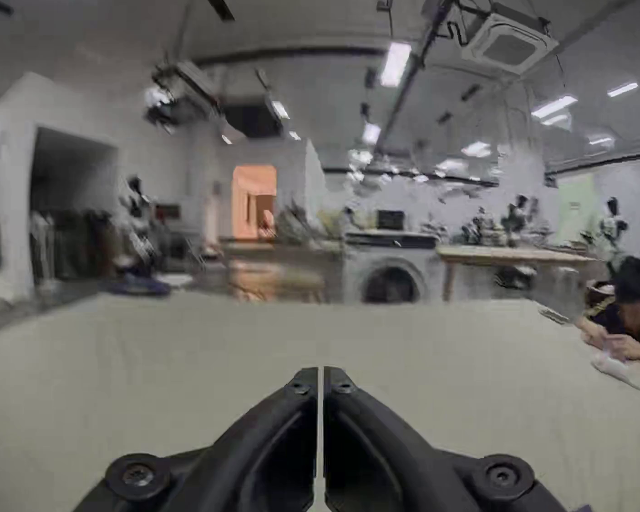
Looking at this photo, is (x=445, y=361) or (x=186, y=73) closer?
(x=445, y=361)

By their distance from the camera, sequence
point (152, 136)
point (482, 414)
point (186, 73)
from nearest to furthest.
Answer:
point (482, 414) < point (186, 73) < point (152, 136)

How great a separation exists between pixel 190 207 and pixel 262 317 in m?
5.934

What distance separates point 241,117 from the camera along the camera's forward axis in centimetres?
508.8

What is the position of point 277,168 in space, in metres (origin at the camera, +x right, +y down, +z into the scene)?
(-1.098, -2.260, 6.414)

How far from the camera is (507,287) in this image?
141.75 inches

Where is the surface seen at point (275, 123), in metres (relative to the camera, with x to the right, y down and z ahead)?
(-1.041, -3.136, 5.555)

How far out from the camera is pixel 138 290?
2.935ft

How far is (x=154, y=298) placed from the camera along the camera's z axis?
0.916 meters

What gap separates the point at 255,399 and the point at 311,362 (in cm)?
18.6

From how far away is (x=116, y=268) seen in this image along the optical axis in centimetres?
307.2

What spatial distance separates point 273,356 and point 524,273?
448.4 cm

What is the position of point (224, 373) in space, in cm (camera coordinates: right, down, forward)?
(-20.7, 25.6, 50.2)

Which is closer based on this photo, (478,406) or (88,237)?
(478,406)

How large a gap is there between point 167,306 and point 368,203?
7.814 metres

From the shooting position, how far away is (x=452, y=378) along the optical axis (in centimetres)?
49.4

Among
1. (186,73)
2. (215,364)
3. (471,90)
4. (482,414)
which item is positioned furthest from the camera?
(471,90)

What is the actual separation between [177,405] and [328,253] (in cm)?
135.8

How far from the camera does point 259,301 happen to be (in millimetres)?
1050

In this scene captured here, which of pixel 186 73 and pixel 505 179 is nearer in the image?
pixel 186 73

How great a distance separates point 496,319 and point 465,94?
338.45 inches

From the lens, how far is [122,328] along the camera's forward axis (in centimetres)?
60.6

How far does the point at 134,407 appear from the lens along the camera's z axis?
0.331 metres
